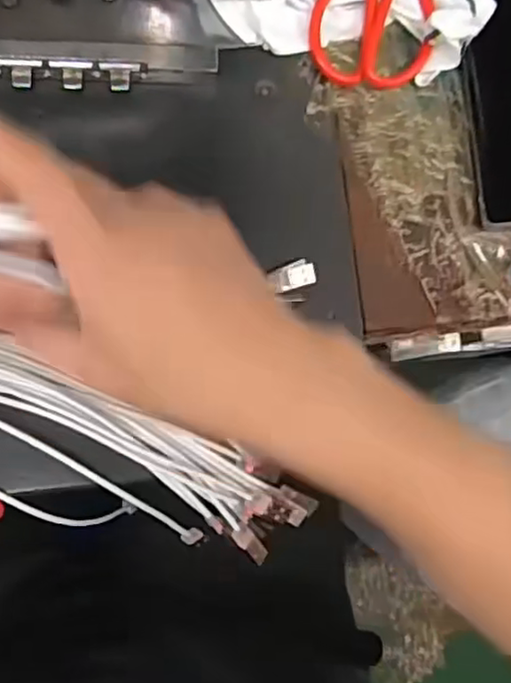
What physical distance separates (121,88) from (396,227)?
18.7 centimetres

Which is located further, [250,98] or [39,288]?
[250,98]

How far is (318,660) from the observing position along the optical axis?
0.505 m

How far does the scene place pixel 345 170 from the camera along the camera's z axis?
421 millimetres

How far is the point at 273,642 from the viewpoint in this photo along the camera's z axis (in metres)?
0.518

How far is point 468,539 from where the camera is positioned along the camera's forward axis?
312mm

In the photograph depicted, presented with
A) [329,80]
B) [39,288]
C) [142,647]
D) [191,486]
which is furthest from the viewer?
[142,647]

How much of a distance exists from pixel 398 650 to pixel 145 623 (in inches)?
36.40

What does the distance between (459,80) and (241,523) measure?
1.006ft

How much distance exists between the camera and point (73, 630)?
50.6cm

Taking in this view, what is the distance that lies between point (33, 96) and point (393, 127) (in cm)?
22.1

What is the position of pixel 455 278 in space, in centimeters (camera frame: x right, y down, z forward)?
(12.0, -3.8, 42.5)

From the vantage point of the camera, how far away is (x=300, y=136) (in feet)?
1.369

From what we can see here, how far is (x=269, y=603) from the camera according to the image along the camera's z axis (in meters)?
0.528

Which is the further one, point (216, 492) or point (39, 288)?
point (216, 492)

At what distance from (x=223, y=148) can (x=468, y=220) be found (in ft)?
0.521

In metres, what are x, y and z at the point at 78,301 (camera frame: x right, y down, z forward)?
(-0.072, -0.016, 0.258)

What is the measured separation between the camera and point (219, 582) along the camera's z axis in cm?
53.8

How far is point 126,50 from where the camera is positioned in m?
0.419

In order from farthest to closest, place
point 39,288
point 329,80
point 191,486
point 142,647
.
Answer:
point 142,647 > point 329,80 > point 191,486 > point 39,288

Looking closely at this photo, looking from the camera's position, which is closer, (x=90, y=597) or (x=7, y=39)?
(x=7, y=39)

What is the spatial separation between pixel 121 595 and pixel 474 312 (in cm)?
34.9

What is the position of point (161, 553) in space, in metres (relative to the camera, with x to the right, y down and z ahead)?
(-0.082, 0.180, 0.544)
